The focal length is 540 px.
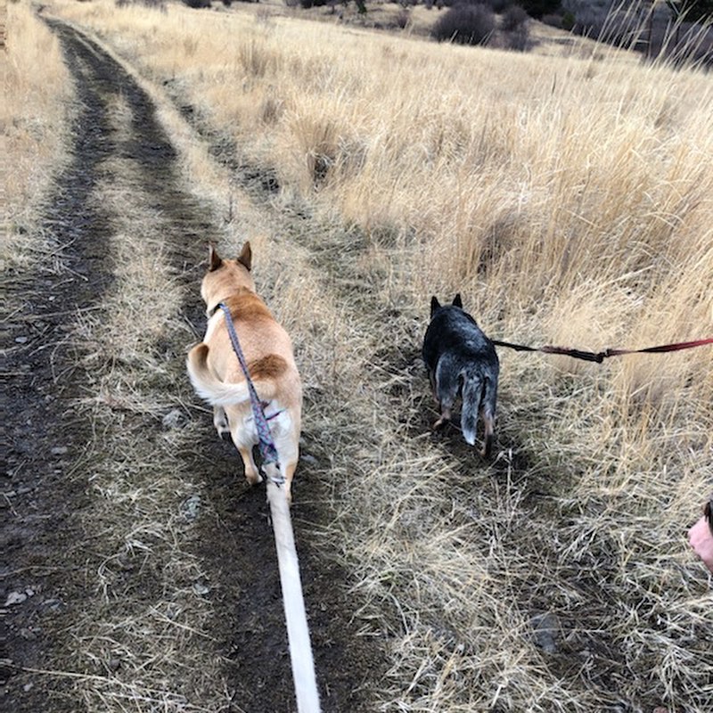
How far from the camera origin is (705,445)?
2.95 meters

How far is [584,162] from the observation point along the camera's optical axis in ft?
14.2

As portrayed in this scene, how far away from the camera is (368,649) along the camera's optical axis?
6.85ft

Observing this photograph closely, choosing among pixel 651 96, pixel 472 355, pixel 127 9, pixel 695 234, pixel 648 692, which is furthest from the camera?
pixel 127 9

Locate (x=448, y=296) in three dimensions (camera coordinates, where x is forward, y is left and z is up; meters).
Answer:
(4.57, -0.78, 0.51)

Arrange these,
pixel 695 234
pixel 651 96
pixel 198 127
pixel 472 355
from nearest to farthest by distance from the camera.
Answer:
pixel 472 355, pixel 695 234, pixel 651 96, pixel 198 127

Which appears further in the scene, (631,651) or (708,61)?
(708,61)

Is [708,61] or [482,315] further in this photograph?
[708,61]

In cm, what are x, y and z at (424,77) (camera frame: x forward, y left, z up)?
(863, -109, 449)

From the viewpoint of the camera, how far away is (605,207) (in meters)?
4.20

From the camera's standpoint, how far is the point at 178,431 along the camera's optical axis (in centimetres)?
311

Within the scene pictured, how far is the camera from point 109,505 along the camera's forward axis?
257 cm

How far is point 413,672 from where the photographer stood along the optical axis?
2004 mm

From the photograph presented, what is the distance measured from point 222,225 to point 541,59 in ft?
33.5

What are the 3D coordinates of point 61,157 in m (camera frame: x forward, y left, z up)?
(7.55, 4.15, 2.80)

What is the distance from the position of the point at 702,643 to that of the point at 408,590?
1172mm

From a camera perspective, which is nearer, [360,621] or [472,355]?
[360,621]

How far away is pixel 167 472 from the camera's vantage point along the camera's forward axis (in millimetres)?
2812

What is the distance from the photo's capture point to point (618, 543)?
2551 millimetres

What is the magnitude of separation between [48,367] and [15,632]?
195 centimetres

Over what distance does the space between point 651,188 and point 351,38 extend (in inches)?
553

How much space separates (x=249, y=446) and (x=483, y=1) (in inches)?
1387

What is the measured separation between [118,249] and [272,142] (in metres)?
3.93
